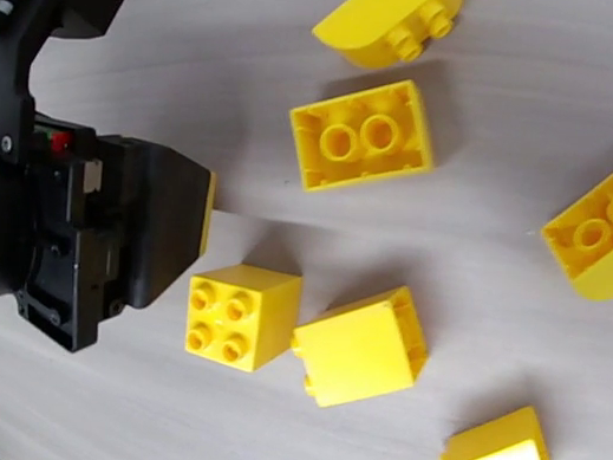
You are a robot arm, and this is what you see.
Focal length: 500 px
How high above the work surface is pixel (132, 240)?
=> 6.8 cm
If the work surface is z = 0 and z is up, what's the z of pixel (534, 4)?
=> 0.0 cm
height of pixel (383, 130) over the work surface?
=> 1.8 cm
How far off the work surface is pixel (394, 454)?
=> 0.0 cm
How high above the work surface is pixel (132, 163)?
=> 7.4 cm
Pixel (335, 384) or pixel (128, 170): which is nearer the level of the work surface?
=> pixel (335, 384)
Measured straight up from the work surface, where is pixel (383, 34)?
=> 3.1 cm
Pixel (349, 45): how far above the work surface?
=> 3.1 cm
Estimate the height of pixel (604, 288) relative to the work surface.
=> 3.1 cm
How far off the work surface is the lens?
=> 19.4 cm
